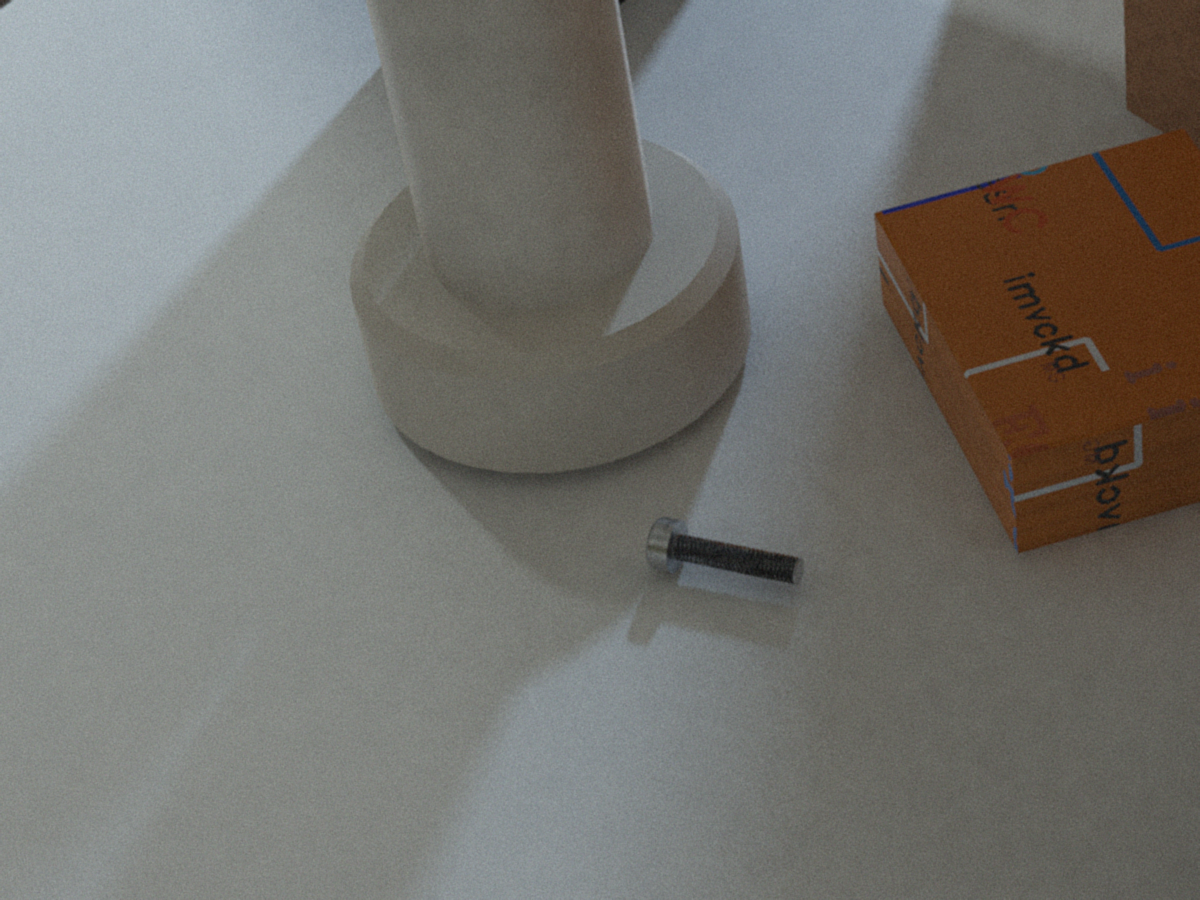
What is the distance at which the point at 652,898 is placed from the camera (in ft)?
1.793

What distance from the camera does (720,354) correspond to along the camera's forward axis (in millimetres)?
639

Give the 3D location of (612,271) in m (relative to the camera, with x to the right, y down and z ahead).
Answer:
(0.003, -0.039, 0.628)

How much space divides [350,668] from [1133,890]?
0.170 meters

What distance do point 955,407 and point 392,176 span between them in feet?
0.592

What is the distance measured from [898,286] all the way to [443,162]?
10.8cm

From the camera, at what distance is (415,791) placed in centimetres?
57.5

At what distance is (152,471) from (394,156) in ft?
0.400

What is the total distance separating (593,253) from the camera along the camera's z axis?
62.2cm

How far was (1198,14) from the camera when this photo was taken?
2.177 ft

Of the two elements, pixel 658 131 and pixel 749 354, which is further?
pixel 658 131

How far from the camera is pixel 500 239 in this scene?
2.018 ft

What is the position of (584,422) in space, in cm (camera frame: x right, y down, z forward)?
(-0.3, -0.6, 62.5)

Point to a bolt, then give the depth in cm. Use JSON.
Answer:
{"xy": [715, 554], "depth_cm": 60.3}

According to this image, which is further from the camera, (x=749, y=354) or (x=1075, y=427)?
(x=749, y=354)

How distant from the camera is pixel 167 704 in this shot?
0.603 m

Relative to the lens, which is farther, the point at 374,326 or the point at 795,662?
the point at 374,326

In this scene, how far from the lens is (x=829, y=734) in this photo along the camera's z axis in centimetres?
57.1
